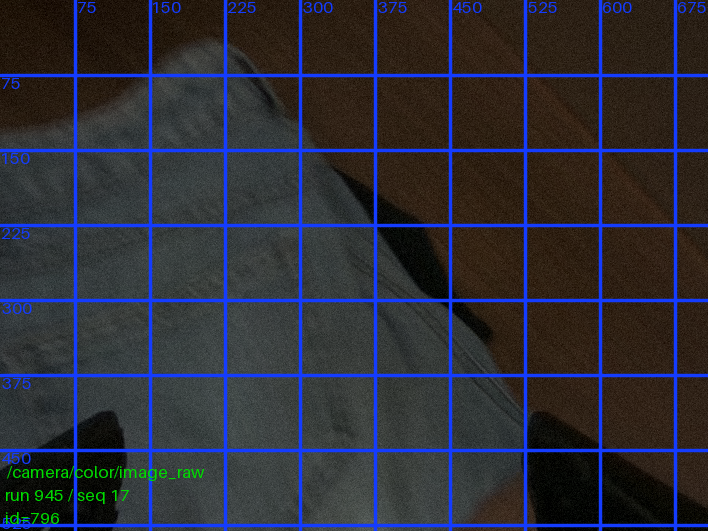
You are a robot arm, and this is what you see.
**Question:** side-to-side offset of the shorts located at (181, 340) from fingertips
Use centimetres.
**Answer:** Left 8.5 cm.

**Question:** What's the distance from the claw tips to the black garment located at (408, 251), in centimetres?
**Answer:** 25.4 cm.

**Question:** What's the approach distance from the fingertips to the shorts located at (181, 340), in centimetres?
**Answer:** 15.9 cm.

